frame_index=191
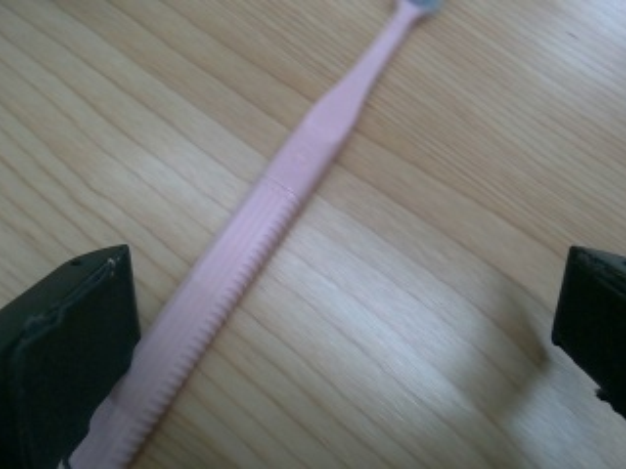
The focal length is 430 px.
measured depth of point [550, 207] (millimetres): 114
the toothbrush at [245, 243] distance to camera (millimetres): 105
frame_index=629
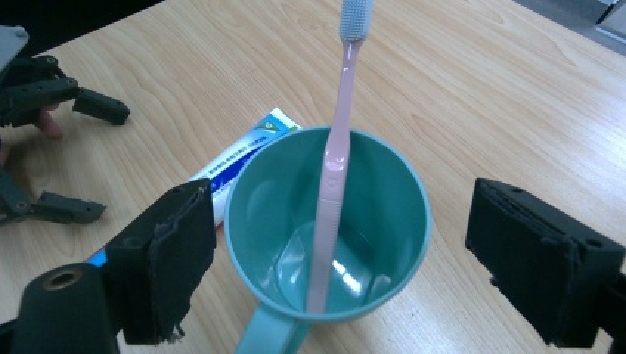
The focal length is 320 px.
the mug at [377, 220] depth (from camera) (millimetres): 193
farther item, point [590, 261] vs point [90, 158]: point [90, 158]
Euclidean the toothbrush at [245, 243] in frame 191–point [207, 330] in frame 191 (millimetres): 23
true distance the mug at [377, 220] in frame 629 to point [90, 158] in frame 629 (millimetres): 254
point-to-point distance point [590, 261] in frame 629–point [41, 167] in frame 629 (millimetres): 363
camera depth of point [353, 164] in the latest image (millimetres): 171
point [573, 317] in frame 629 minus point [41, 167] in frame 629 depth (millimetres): -214
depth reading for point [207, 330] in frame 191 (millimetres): 98
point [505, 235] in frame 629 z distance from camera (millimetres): 80
